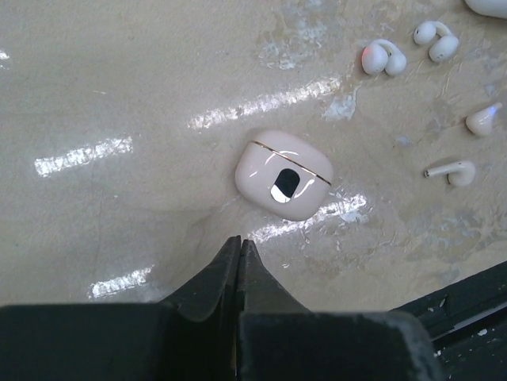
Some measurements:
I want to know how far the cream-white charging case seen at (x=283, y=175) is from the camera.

The depth is 16.7 centimeters.

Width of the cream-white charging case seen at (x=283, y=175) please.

Roughly 5.2 centimeters.

